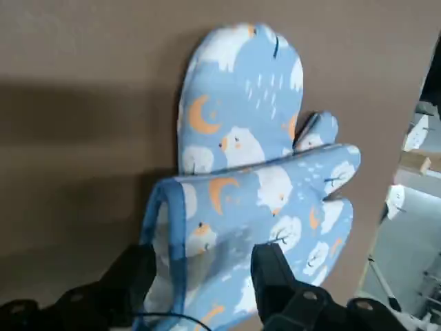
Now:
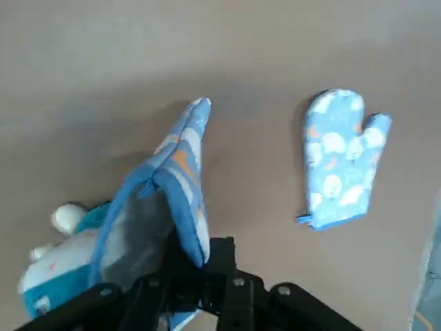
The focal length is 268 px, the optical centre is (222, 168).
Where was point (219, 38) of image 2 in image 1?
out of view
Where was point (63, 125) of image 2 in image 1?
out of view
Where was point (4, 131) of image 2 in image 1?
out of view
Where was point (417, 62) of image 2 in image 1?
[378, 38]
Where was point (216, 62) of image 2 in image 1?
out of view
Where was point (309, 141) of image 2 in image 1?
[186, 141]
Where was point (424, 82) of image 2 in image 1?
[380, 77]
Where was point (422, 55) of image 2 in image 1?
[384, 28]
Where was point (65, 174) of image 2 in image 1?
out of view
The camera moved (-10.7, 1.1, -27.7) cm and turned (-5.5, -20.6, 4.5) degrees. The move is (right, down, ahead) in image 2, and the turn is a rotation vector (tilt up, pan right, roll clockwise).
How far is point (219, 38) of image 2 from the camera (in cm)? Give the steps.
In image 1: out of view, so can't triangulate
Depth ~ 36.4 cm
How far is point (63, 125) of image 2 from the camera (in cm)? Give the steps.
In image 1: out of view, so can't triangulate
Depth ~ 34.7 cm
